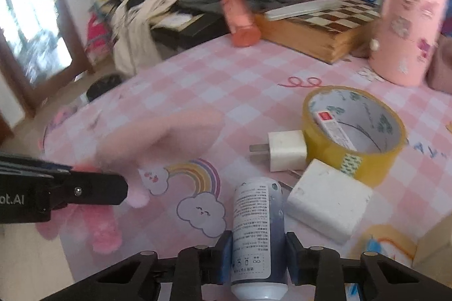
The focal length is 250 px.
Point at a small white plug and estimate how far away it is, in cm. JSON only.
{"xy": [285, 151], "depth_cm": 18.5}
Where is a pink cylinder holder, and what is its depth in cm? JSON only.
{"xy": [411, 23], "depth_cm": 20.6}
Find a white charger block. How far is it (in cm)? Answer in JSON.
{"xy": [328, 206], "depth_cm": 15.6}
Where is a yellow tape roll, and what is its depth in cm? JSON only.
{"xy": [353, 129], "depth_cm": 22.9}
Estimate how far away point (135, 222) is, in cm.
18.1
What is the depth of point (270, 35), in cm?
33.0
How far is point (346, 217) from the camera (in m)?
0.15
